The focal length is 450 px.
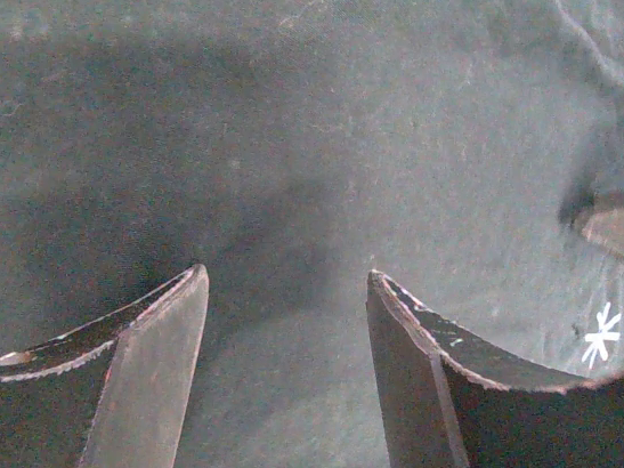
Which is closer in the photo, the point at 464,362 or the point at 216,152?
the point at 464,362

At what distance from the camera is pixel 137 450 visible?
0.09m

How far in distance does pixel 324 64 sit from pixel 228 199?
61mm

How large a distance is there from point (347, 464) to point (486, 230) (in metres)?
0.14

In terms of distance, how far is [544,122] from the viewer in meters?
0.25

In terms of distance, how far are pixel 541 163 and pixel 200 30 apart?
8.17 inches

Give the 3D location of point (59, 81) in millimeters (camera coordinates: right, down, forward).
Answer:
(-67, -41, 116)

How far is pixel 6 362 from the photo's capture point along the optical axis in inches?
2.91

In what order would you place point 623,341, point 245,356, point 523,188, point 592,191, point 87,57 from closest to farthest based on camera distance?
point 87,57 < point 245,356 < point 523,188 < point 592,191 < point 623,341

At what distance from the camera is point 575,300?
31.7 centimetres

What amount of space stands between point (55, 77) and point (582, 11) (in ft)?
0.88

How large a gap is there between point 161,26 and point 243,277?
8.5 cm

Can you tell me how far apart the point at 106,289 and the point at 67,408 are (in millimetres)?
74

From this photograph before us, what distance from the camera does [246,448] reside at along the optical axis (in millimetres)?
178

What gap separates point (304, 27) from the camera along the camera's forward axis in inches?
6.05

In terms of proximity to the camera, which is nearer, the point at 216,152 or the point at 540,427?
the point at 540,427

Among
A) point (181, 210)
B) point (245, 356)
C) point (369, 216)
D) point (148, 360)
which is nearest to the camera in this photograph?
point (148, 360)

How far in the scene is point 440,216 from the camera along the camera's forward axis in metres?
0.22

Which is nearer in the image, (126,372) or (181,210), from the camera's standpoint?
(126,372)

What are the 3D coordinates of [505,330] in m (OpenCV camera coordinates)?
(0.117, 0.058, 0.272)

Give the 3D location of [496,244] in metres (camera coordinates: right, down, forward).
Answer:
(0.102, 0.006, 0.248)

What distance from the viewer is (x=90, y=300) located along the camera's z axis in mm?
132

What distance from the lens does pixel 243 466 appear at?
0.18m
